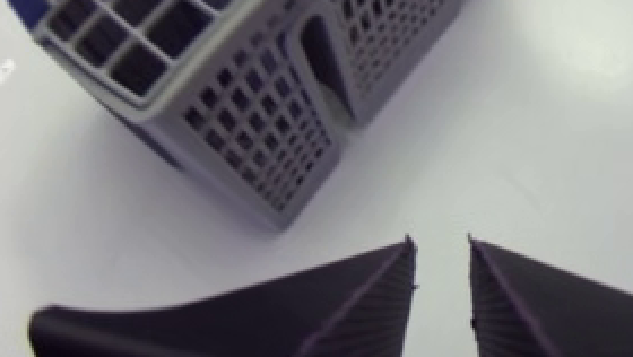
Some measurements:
Prompt: Check whether the distance from the camera to the spot at pixel <252, 129> exceeds 80 millimetres. Write 1 for yes and 0 for no.
Response: 1

Prompt: How far is the spot at pixel <548, 89> away from the spot at pixel <351, 55>?
Response: approx 106 millimetres

Prompt: Find the real distance, not the image one, between the spot at pixel <252, 129> and the spot at pixel <148, 238>.
Response: I'd say 114 millimetres.

Prompt: The spot at pixel <566, 310> and the spot at pixel <351, 55>: which is further from the camera?
Response: The spot at pixel <351, 55> is farther.

Prompt: Is the camera more than 440 millimetres away from the spot at pixel <607, 82>? Write 1 for yes and 0 for no.
Response: 0

Prompt: The spot at pixel <148, 238> is less than 100 millimetres from camera, true? Write 1 for yes and 0 for no.
Response: 0

Prompt: does the spot at pixel <270, 222> exceed 400 millimetres in distance from the camera
Write 1 for yes and 0 for no.
Response: 0

